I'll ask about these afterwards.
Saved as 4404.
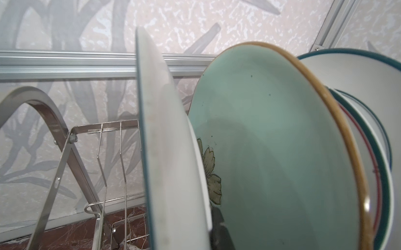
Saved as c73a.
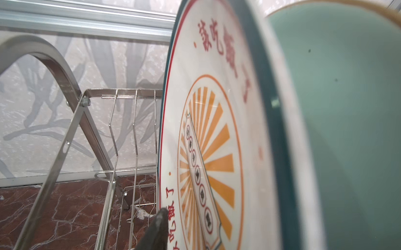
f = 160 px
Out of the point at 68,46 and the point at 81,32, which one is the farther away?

the point at 68,46

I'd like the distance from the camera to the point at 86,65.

11.2 inches

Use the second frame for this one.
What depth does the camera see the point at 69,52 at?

10.4 inches

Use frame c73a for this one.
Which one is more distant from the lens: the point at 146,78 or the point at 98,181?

the point at 98,181

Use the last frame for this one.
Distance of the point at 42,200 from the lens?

4.7 inches

